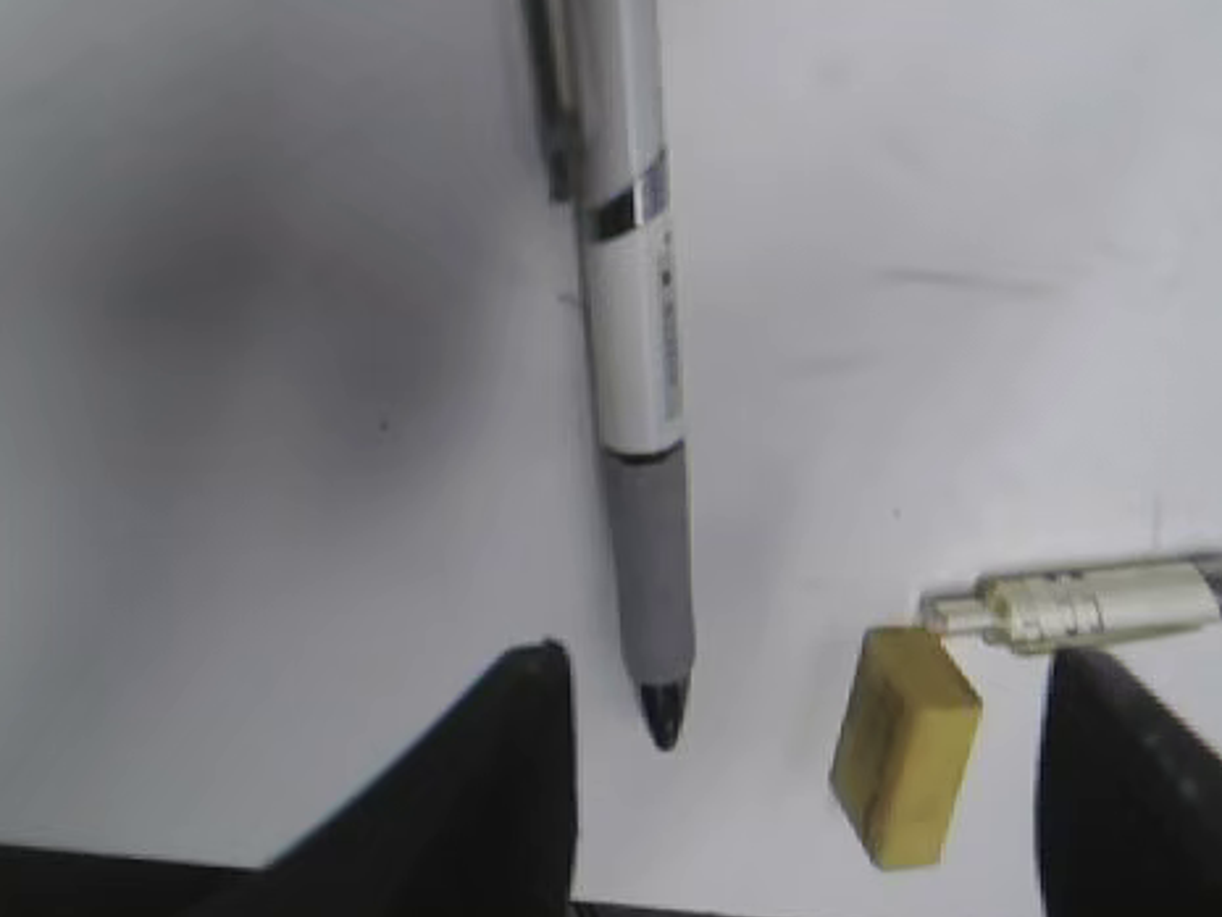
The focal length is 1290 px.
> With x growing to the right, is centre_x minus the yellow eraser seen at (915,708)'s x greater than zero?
no
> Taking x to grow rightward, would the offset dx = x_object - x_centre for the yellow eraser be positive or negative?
positive
